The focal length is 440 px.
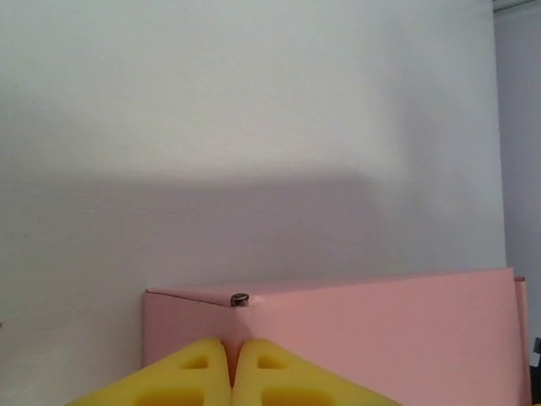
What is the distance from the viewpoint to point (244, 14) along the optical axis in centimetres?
16.8

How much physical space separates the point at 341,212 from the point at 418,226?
127 millimetres

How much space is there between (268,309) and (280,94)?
0.112m

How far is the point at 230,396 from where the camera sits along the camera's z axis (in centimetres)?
6.8

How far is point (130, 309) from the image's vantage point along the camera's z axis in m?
0.116

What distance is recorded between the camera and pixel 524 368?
0.653 ft

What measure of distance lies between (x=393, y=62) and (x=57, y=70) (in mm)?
254

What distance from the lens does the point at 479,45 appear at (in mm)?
578

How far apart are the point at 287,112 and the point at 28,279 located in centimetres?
12.6

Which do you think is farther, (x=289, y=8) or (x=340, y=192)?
(x=340, y=192)

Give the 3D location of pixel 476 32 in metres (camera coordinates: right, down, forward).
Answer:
(0.255, -0.212, 0.569)

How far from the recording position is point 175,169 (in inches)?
5.25

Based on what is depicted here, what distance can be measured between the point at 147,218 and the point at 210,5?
79 mm

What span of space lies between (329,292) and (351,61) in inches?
6.81

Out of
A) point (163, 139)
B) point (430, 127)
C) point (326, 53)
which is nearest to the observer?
point (163, 139)

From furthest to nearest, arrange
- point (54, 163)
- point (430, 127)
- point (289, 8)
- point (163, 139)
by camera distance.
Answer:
point (430, 127) → point (289, 8) → point (163, 139) → point (54, 163)

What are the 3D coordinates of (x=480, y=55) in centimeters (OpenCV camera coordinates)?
(26.6, -18.6, 58.2)

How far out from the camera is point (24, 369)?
0.301 ft

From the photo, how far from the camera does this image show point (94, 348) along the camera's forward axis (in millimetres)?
106

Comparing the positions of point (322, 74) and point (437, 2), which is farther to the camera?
point (437, 2)

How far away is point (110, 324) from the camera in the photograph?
0.363ft

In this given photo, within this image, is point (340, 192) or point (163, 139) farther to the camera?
point (340, 192)

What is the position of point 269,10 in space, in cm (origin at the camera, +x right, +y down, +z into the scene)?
(-0.1, -7.9, 18.2)
